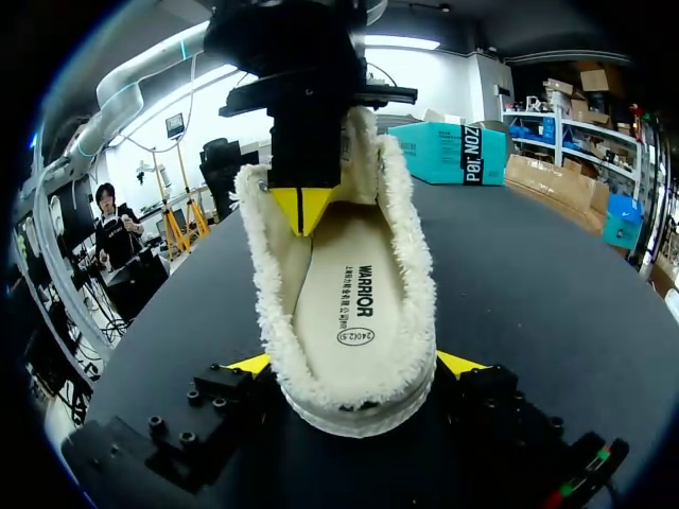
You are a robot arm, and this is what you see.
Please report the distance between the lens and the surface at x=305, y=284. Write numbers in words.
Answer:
Five inches
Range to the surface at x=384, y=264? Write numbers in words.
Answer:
Five inches
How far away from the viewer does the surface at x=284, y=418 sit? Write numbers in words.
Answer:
Three inches
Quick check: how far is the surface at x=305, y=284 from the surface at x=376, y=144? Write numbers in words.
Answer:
Four inches
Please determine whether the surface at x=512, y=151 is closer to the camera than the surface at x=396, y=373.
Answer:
No
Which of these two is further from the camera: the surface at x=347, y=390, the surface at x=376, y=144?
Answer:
The surface at x=376, y=144
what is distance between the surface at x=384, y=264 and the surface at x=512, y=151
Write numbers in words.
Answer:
One hundred thirty-seven inches
